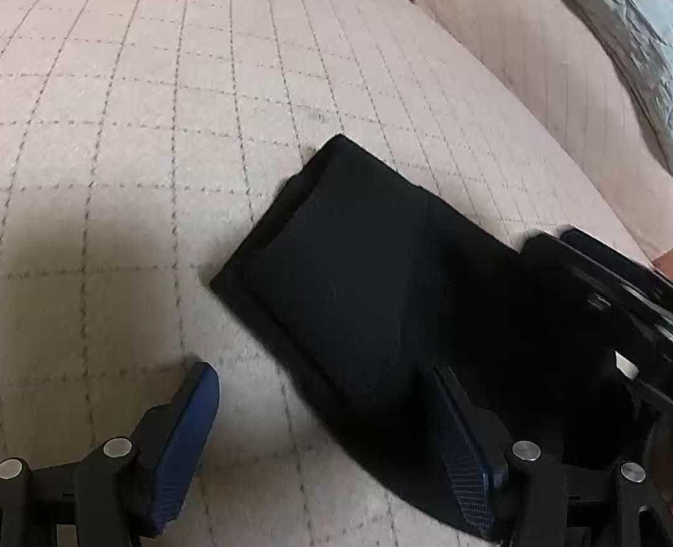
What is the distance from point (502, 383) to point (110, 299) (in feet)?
0.52

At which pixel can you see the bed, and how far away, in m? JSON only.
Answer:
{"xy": [69, 130], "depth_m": 0.131}

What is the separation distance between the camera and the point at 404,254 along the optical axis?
15.6cm

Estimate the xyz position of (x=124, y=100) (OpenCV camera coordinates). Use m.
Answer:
(-0.099, -0.082, 0.152)

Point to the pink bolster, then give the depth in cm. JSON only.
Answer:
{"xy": [517, 27], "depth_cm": 46.6}

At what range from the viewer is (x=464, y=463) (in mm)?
81

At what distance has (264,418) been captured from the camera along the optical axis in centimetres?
12.5

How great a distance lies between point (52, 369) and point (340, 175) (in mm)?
131

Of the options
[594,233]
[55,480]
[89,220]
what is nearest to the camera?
[55,480]

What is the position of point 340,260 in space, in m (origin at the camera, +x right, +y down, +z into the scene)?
(0.001, -0.005, 0.135)

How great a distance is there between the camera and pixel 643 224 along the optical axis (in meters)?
0.54

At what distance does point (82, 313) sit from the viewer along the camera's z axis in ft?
0.35

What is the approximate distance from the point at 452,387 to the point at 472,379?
58 mm

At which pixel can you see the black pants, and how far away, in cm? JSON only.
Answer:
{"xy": [363, 296], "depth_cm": 13.4}

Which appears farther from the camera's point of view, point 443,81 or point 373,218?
point 443,81

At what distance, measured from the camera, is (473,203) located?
0.863 feet

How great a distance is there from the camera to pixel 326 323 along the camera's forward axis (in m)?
0.12

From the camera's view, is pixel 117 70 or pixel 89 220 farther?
pixel 117 70

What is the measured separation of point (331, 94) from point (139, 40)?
0.12 meters

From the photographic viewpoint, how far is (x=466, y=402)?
0.10 meters
